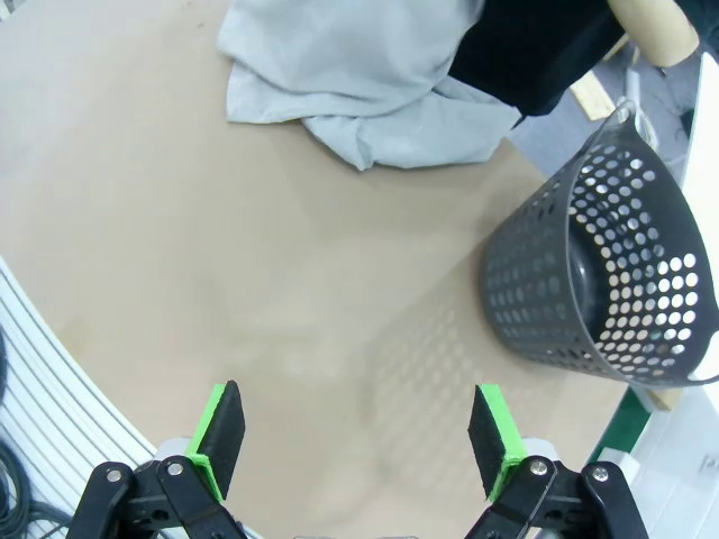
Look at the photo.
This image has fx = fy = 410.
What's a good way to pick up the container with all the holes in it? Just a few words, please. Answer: Grip it by the rim or handle
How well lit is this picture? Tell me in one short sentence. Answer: The scene is brightly lit, with some areas at the right edge looking washed out.
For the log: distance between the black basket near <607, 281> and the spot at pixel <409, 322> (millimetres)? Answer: ~294 millimeters.
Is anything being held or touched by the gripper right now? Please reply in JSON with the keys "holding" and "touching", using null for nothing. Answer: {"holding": null, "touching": null}
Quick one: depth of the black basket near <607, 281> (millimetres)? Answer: ~496 millimeters.
